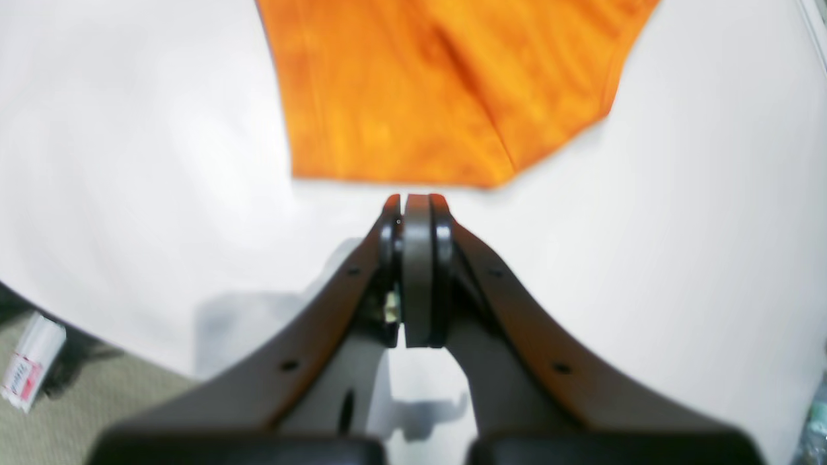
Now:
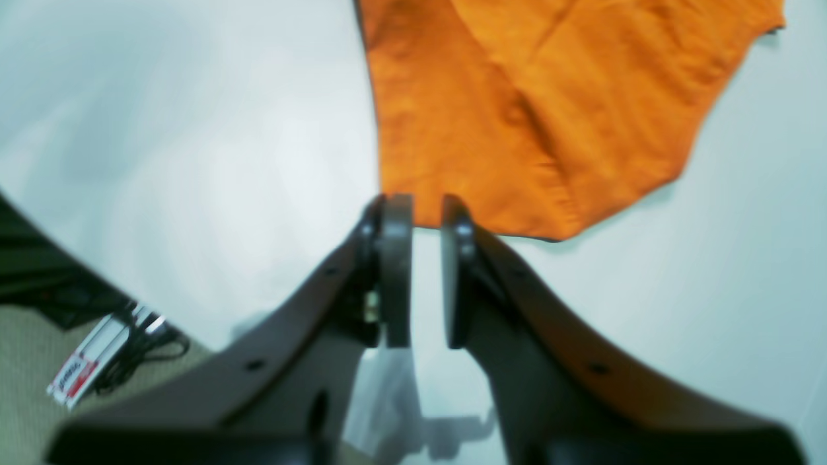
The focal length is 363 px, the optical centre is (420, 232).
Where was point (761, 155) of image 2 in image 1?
[686, 95]
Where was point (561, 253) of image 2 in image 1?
[495, 204]
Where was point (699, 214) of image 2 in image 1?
[629, 156]
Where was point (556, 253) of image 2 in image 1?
[490, 204]
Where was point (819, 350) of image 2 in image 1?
[736, 278]
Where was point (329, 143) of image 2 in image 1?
[217, 89]
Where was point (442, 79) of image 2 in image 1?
[350, 11]
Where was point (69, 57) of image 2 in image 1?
out of view
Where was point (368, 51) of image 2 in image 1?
out of view
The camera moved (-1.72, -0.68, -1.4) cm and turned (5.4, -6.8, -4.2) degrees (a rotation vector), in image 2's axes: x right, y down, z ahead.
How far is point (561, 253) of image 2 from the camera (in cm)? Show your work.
In image 1: (495, 204)
Lens distortion: small
Corrected for the turn = (495, 204) rotated by (-5.4, 6.8, 4.2) degrees = (542, 245)
Parallax in x = 542 − 561 = -19 px
Pixels from centre = 542 − 420 = 122 px
Depth = (focal length × move right − pixels from centre × move ahead) ÷ parallax = (363 × (-1.72) − 122 × (-1.4)) ÷ (-19) = (-624.36 − (-170.8)) ÷ (-19) = -453.56 ÷ (-19) = 23.9 cm
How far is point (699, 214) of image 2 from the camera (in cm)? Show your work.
In image 1: (629, 156)
Lens distortion: small
Corrected for the turn = (629, 156) rotated by (-5.4, 6.8, 4.2) degrees = (692, 205)
Parallax in y = 205 − 214 = -9 px, too small to triangulate
Depth by eye ≈ 27.7 cm
